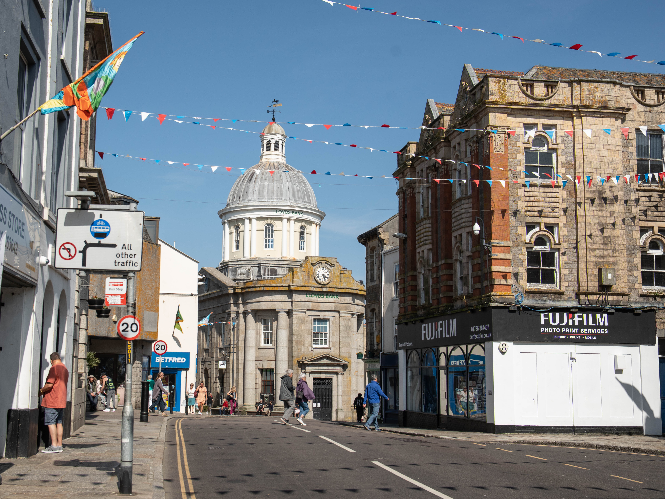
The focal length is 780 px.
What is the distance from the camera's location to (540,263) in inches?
986

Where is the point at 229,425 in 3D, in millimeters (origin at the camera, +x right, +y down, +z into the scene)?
(-3224, 5480, 24319)

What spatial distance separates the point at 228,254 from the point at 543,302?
51.7 meters

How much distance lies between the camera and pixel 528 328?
24.0m

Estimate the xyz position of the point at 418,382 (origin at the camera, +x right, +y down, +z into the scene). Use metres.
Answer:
(3.53, 5.41, 31.71)

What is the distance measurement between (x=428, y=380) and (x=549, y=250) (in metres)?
8.14

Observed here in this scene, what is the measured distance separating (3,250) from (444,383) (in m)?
21.2

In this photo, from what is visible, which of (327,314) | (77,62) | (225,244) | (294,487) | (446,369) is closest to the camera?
(294,487)

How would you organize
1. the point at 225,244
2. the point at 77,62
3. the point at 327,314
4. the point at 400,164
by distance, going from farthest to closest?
the point at 225,244, the point at 327,314, the point at 400,164, the point at 77,62

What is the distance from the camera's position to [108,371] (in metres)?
38.5

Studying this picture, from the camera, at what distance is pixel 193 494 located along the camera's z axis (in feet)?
33.1

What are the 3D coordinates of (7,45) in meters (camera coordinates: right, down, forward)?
(-4.57, -2.86, 10.98)

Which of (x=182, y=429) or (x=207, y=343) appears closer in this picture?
(x=182, y=429)

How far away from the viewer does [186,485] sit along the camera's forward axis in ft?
35.8

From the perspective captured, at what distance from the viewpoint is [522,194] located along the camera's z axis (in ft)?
82.5

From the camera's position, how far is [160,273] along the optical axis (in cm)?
4518

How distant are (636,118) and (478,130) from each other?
5.28 metres

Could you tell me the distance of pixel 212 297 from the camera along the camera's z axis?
65.9 metres

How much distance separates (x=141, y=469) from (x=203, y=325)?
52321 mm

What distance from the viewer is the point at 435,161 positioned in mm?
30550

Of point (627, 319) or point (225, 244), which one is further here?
point (225, 244)

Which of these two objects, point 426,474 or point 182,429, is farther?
point 182,429

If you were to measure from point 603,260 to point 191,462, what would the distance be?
16331mm
